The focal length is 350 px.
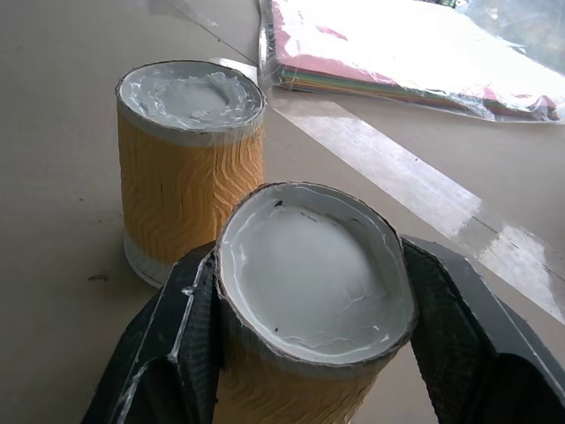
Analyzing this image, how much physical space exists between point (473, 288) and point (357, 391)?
3.5cm

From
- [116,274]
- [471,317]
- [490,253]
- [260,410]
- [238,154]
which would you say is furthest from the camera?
[490,253]

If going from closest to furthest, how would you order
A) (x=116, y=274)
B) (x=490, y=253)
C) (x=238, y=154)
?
1. (x=238, y=154)
2. (x=116, y=274)
3. (x=490, y=253)

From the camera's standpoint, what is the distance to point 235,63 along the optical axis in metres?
0.31

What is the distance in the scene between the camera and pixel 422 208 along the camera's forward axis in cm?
22.1

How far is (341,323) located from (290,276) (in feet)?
0.05

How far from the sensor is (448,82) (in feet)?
1.02

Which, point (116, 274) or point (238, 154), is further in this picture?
point (116, 274)

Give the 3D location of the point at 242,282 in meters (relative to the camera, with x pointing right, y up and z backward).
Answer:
(-0.008, -0.016, -0.081)

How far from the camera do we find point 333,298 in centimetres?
8.2

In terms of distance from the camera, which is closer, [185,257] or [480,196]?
[185,257]

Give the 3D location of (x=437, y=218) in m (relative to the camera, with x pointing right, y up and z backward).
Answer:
(0.099, -0.004, -0.216)

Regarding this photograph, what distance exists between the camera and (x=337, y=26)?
0.34m

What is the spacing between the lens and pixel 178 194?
4.79 inches

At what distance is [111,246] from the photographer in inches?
6.61

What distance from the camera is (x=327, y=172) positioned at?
23.1 cm

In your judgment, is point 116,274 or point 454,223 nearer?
point 116,274

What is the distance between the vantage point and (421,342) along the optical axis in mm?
82

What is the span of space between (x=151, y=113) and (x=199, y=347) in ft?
0.26

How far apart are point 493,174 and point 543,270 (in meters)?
0.09

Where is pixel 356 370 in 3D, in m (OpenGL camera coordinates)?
(0.016, -0.033, -0.071)

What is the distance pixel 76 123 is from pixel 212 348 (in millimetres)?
206
